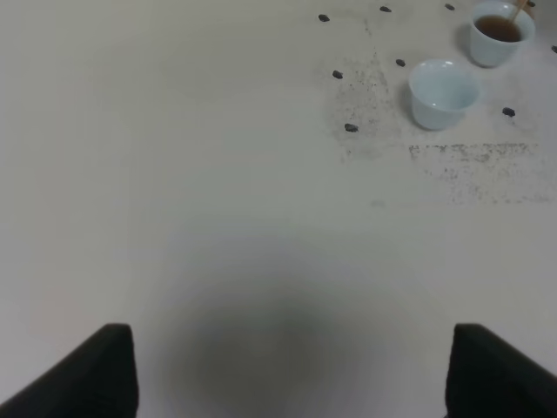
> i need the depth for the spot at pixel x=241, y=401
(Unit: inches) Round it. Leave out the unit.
12
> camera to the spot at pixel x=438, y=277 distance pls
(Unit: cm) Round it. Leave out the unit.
36
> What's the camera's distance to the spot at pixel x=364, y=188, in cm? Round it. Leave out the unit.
39
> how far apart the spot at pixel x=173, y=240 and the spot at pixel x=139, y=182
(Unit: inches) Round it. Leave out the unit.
2
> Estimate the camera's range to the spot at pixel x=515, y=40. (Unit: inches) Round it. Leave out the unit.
18
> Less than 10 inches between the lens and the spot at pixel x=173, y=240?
Nope.
